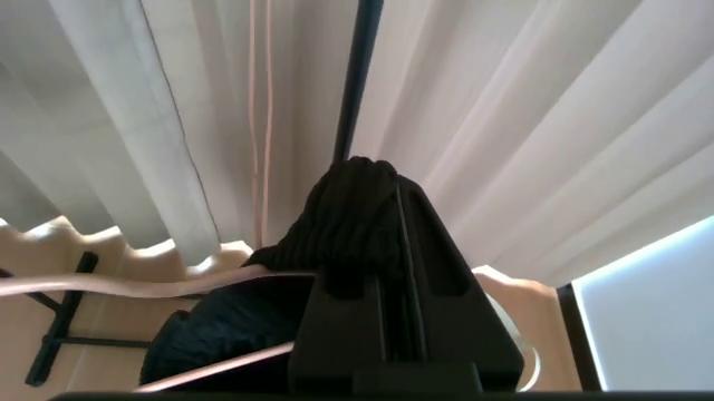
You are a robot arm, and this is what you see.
What's the depth to the spot at pixel (384, 153)?
A: 34.1 inches B: 22.5 inches

A

What's the depth to the spot at pixel (205, 238)?
A: 34.2 inches B: 48.3 inches

B

What's the depth to the spot at pixel (668, 260)?
A: 42.5 inches B: 89.6 inches C: 189.1 inches

A

What's the depth to the spot at pixel (49, 138)?
A: 33.6 inches B: 12.9 inches C: 20.8 inches D: 8.0 inches

A

What's the depth to the spot at pixel (344, 20)?
A: 21.4 inches B: 42.7 inches

A

What's the depth to the spot at pixel (165, 269)?
A: 51.0 inches B: 77.9 inches C: 33.5 inches D: 21.9 inches

A

